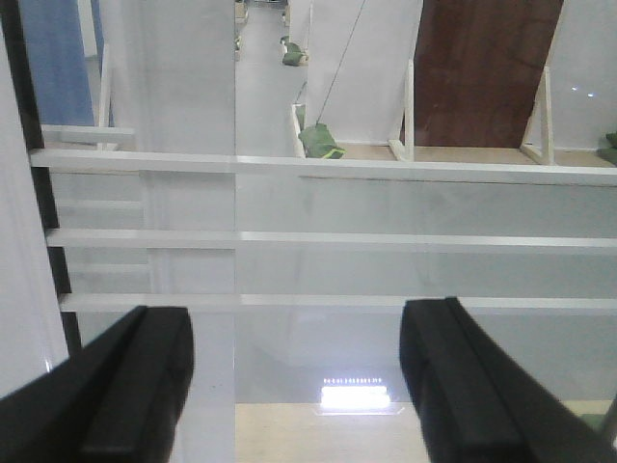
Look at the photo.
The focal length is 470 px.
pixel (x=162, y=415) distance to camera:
9.0 cm
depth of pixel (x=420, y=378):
9.9 cm
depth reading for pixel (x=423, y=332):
10.1 cm
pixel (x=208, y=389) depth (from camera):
45.9 cm
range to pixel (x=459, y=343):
9.7 cm
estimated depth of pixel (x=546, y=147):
43.0 cm
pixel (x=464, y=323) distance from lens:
10.4 cm
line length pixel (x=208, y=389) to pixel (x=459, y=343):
40.7 cm
